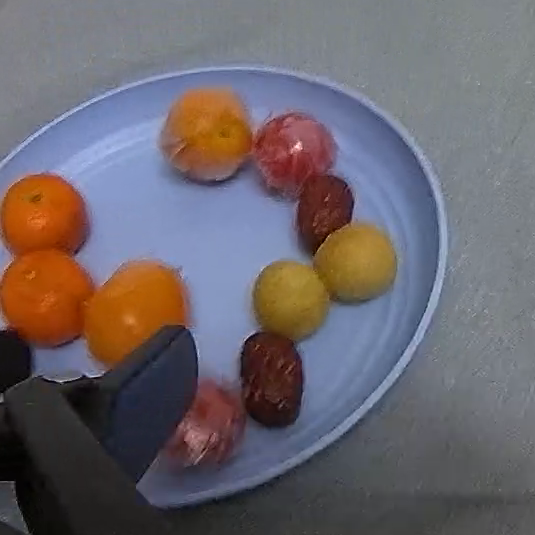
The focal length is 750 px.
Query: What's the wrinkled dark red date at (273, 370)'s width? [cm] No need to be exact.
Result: About 2 centimetres
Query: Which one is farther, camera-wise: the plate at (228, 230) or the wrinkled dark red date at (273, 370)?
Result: The plate
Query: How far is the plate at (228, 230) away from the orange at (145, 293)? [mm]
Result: About 61 millimetres
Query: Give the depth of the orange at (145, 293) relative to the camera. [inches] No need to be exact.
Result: About 10 inches
